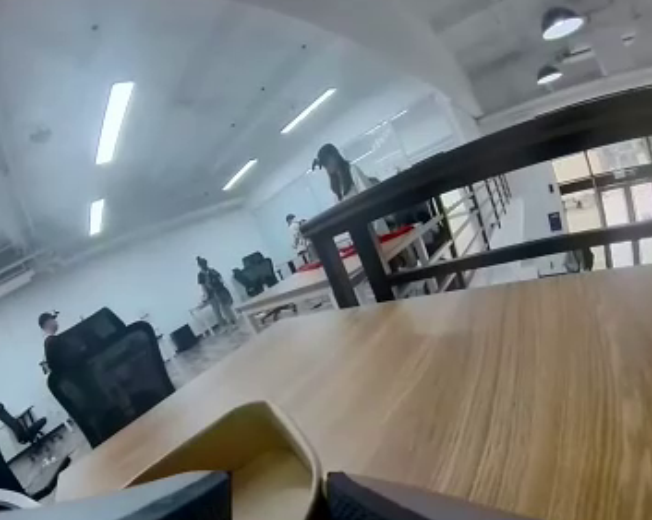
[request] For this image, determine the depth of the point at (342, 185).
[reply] 2.11 metres.
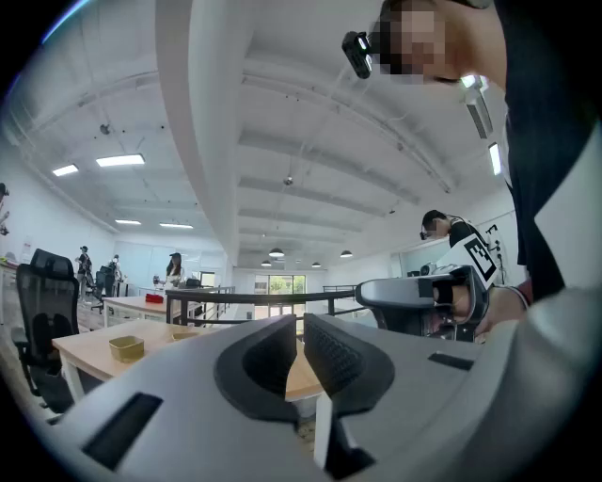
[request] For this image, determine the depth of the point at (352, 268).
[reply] 6.11 metres.
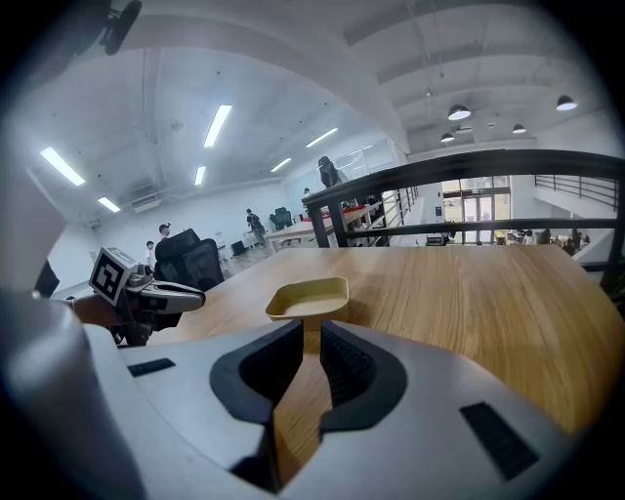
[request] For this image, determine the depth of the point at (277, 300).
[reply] 0.33 metres.
